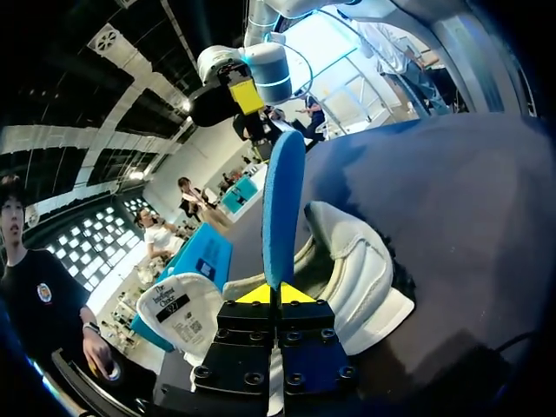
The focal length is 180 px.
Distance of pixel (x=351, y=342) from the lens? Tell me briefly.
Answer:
Pixel (x=351, y=342) has a depth from the camera of 11 centimeters.
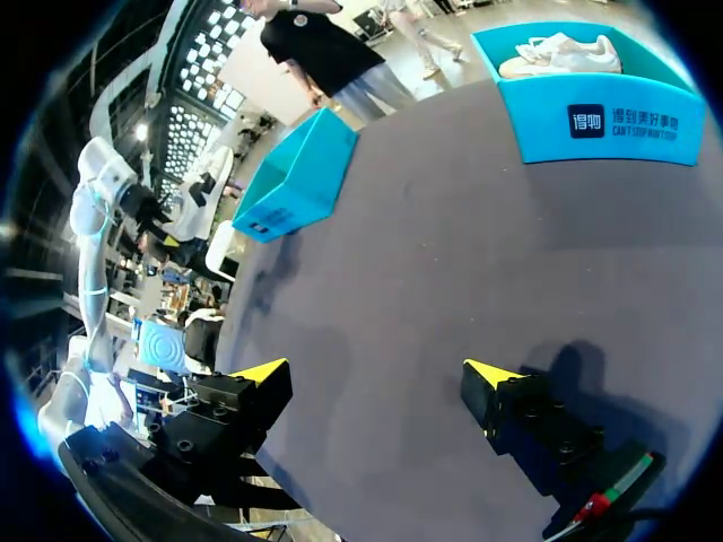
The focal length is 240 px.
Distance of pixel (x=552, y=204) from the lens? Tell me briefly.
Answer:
Pixel (x=552, y=204) has a depth from the camera of 23 centimeters.
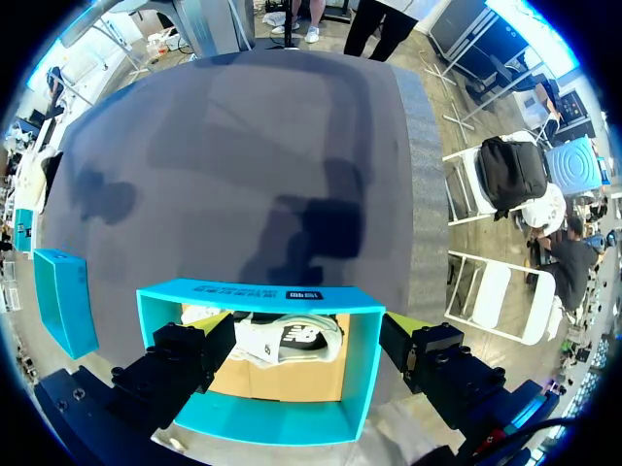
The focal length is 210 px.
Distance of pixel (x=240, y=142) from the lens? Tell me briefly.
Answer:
Pixel (x=240, y=142) has a depth from the camera of 39 centimeters.
